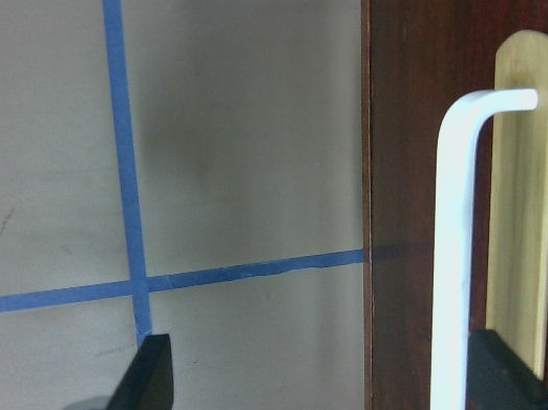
how far is the handle @ (463, 120) in front of gripper along the direction its pointing
Use m.
Answer:
0.013
Tool frame: the handle @ (463, 120)'s up/down offset from the tool axis, in m?
Answer:
0.073 up
Left or right of the claw is the handle @ (463, 120)?
Answer:
right
